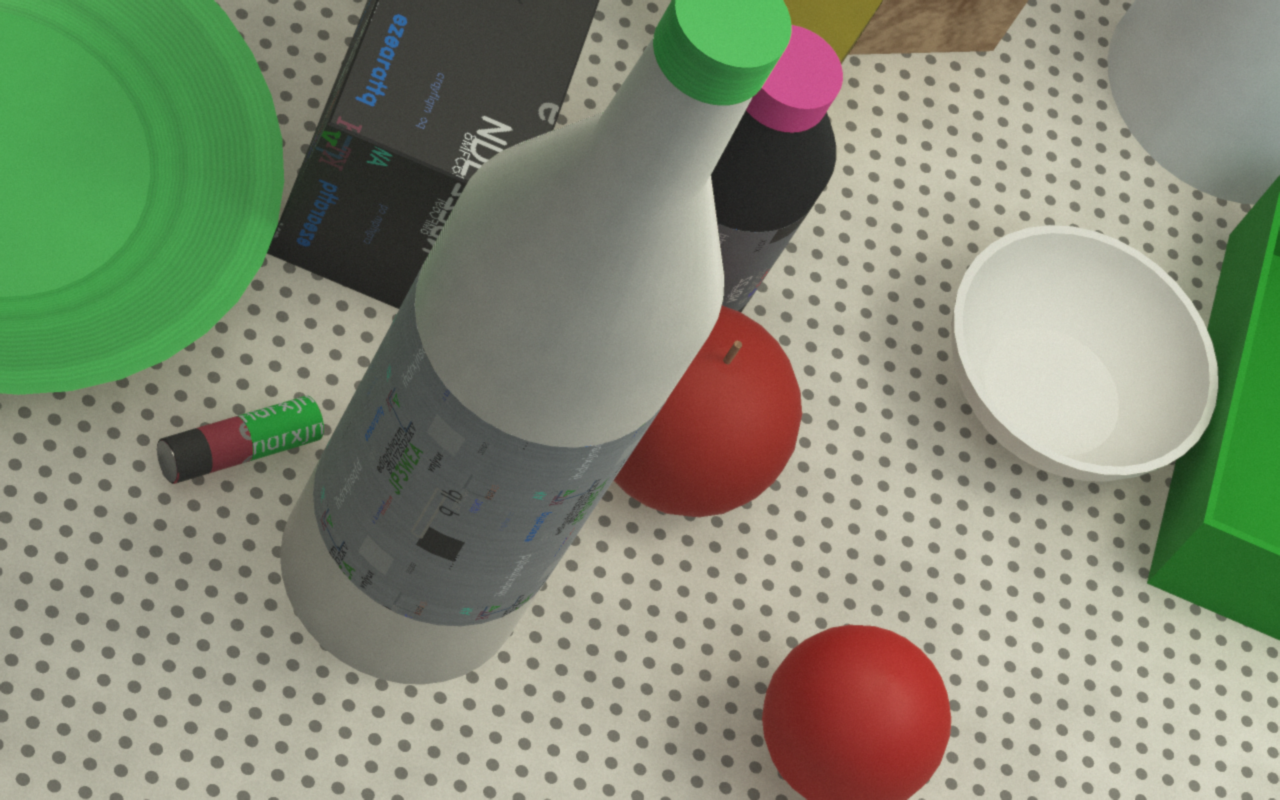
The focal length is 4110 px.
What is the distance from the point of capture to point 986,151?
1.396 metres

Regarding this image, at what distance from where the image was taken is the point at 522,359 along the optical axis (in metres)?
1.071

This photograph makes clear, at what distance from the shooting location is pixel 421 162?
122.5 cm

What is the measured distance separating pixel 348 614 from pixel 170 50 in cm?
20.7

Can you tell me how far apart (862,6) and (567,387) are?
314 mm

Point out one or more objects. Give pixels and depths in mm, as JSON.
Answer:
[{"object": "ball", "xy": [856, 716], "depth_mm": 1207}, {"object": "bottle", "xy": [527, 361], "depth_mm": 1071}]

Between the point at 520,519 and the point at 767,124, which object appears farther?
the point at 767,124

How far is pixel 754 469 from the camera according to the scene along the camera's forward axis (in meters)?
1.248

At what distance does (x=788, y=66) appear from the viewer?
48.21 inches

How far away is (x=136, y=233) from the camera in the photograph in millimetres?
1266

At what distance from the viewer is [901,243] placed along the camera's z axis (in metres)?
1.365

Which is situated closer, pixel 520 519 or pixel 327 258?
pixel 520 519

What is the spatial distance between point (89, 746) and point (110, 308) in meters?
0.142

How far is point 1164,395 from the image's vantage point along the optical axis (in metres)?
1.351

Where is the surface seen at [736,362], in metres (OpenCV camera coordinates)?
(0.029, -0.011, 1.244)

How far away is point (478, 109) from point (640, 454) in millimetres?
115

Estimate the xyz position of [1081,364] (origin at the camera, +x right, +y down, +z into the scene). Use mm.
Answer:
(146, -12, 1360)

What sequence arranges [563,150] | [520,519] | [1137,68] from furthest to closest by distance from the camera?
[1137,68] → [520,519] → [563,150]
